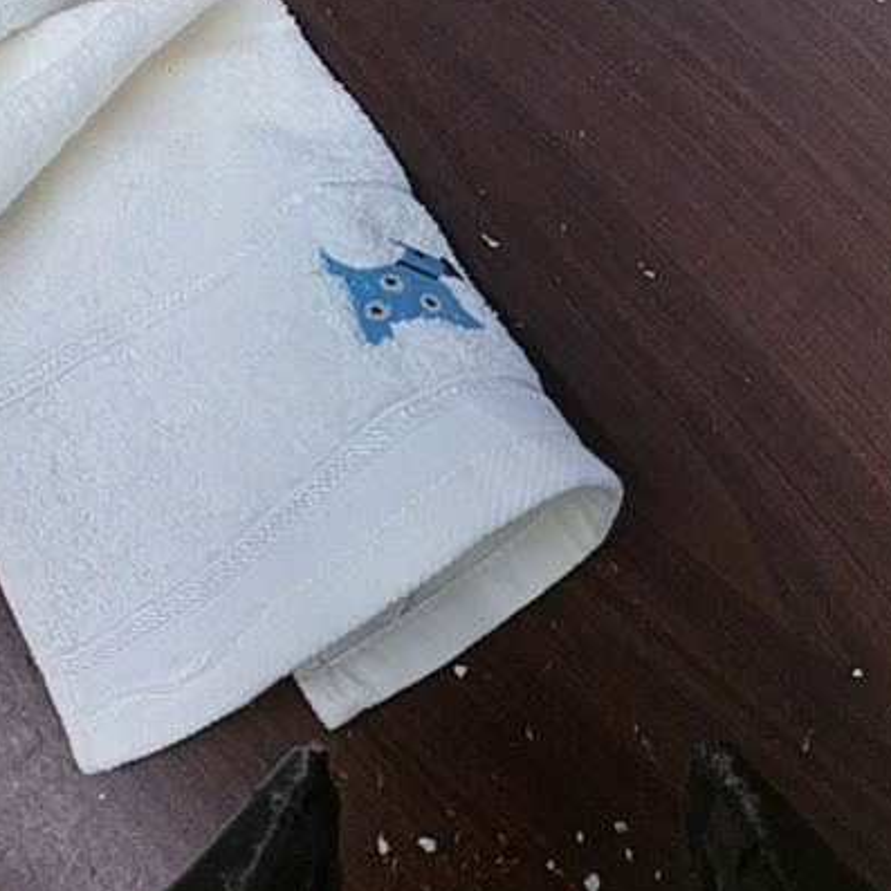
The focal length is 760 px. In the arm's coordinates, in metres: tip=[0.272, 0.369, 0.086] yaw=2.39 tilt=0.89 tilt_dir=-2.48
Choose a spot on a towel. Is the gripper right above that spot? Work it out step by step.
Towel: at (254, 449)
Spot straight below the gripper: (453, 763)
Error right in the picture ≈ -0.047 m
Error up in the picture ≈ 0.065 m
Picture right, in the arm's axes = (cos(yaw), sin(yaw)) = (cos(2.39), sin(2.39)) = (-0.731, 0.683)
Picture up, in the arm's axes = (-sin(yaw), cos(yaw)) = (-0.683, -0.731)
Move = error right * picture right + error up * picture up = -0.047 * (-0.731, 0.683) + 0.065 * (-0.683, -0.731) = (-0.010, -0.080) m
New position = tip + move = (0.272, 0.369) + (-0.010, -0.080) = (0.262, 0.289) m
Length of the move = sqrt((-0.010)^2 + (-0.080)^2) = 0.081 m
Lined up (within 0.02 m)? 0.081 >= 0.02, so no
